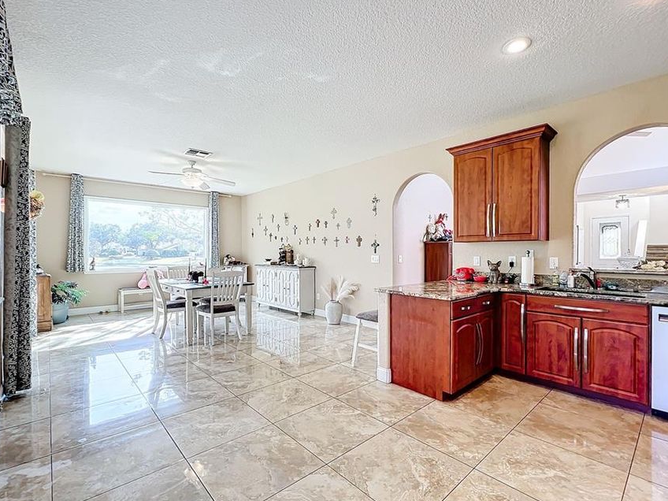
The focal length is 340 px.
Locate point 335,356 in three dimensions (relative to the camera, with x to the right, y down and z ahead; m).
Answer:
(0.03, 1.22, 3.84)

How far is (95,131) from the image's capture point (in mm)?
3934

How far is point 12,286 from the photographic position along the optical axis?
2750mm

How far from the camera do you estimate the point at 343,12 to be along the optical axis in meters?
2.02

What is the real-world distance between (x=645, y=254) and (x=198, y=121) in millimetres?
4511

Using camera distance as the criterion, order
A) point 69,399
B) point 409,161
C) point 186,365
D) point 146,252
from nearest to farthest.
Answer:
point 69,399
point 186,365
point 409,161
point 146,252

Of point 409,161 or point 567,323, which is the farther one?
point 409,161

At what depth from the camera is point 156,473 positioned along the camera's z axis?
183cm

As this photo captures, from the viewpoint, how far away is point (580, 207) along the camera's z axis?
3270 millimetres

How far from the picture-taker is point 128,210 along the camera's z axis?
6.89 meters

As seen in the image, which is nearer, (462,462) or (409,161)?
(462,462)

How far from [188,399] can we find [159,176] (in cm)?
475

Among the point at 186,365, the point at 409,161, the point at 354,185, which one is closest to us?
the point at 186,365

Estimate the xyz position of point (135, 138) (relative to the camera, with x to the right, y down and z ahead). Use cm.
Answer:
(-244, -138, 417)

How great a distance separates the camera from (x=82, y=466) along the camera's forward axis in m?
1.89

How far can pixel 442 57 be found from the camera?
8.07 feet

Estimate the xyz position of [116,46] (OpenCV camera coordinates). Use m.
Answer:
(-1.48, -1.39, 2.33)

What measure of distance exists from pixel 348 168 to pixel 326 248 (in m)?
1.45

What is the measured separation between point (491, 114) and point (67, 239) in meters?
7.14

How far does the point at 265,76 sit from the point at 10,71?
158 centimetres

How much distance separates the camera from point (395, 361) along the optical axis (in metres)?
3.06

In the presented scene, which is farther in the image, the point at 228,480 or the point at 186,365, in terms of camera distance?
the point at 186,365

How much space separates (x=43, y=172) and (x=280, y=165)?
4.22 m
